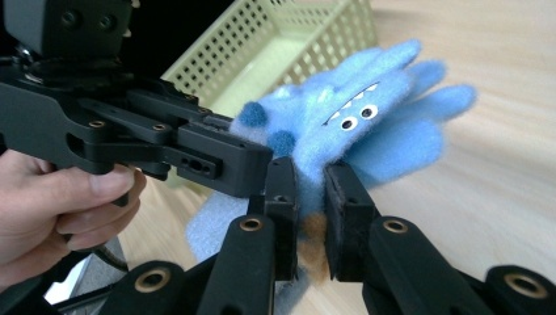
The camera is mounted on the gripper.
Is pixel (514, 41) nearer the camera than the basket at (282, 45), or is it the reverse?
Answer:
pixel (514, 41)
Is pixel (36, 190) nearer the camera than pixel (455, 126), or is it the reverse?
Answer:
pixel (36, 190)
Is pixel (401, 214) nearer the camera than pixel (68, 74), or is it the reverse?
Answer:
pixel (68, 74)
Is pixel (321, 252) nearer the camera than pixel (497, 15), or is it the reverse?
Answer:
pixel (321, 252)
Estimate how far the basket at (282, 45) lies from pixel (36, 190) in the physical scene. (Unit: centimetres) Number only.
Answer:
39.2
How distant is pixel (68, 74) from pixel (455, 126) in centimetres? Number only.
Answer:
27.5
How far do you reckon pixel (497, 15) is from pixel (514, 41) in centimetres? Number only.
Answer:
4.4
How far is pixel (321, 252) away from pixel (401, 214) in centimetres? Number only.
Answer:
16.7
